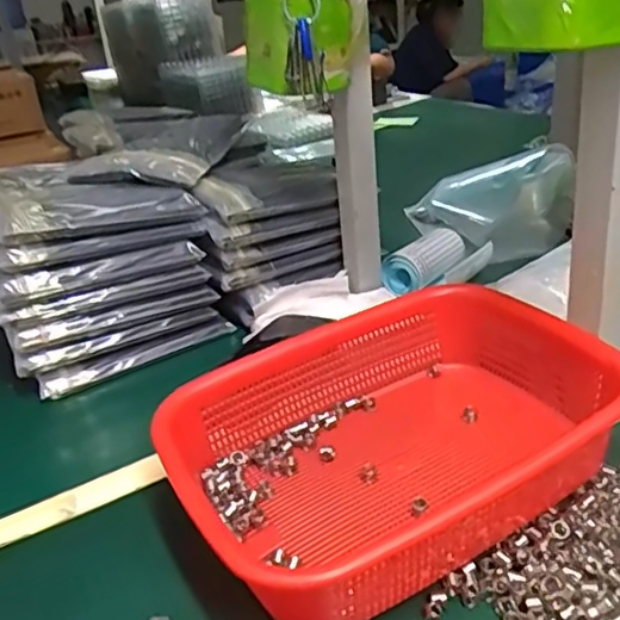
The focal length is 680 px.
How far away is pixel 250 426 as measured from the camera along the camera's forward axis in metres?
0.512

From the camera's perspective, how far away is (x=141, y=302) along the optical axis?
0.668 m

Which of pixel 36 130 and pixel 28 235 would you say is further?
pixel 36 130

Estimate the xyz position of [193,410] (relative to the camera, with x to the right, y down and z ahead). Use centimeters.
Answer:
(-8.1, 7.0, 48.3)

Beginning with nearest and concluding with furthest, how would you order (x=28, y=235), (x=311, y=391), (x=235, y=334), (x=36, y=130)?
(x=311, y=391) → (x=28, y=235) → (x=235, y=334) → (x=36, y=130)

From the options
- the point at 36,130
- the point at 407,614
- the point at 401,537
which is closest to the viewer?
the point at 401,537

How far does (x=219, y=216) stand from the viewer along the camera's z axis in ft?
2.193

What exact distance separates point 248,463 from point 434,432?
139mm

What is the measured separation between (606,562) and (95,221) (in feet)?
1.639

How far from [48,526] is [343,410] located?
0.227 m

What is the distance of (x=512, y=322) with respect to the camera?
529mm

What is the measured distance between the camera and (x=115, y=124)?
3.405ft

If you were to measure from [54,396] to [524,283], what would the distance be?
0.448m

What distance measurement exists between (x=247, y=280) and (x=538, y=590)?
42.5cm

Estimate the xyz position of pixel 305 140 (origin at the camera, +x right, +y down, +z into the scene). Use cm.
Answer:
(-0.9, -39.6, 158.3)

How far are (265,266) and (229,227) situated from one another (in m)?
0.068

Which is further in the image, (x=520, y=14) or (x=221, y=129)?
(x=221, y=129)

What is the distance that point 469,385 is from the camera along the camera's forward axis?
54.9 centimetres

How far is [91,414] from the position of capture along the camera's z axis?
26.55 inches

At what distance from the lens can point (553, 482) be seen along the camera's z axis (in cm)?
42.2

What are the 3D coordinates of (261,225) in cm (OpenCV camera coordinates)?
(-4.8, -8.5, 69.1)

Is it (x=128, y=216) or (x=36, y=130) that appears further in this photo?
(x=36, y=130)

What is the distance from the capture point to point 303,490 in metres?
0.470
